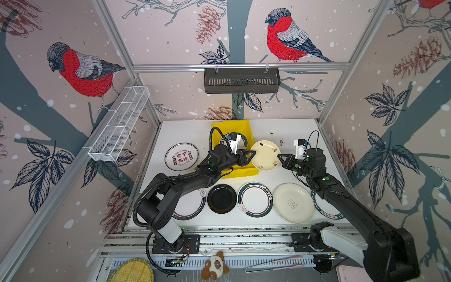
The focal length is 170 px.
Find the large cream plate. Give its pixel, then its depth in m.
(293, 202), 0.863 m
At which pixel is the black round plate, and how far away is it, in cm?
(222, 198), 86.5 cm
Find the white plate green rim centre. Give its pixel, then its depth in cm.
(254, 199), 86.5 cm
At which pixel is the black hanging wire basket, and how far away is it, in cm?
(224, 80), 97.6 cm
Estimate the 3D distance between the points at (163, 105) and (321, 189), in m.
1.073
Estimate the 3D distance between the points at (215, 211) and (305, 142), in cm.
52.8
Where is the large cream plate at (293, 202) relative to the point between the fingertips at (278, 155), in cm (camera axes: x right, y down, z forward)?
8.7, 24.0, 3.1
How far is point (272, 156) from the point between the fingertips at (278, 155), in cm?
3.1
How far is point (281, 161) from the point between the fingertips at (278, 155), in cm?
4.3
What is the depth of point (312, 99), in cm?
116.9
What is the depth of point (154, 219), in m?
0.444
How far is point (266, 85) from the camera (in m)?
0.961
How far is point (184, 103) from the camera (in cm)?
118.8
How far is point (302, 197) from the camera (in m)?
0.879
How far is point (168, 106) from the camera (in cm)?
120.0
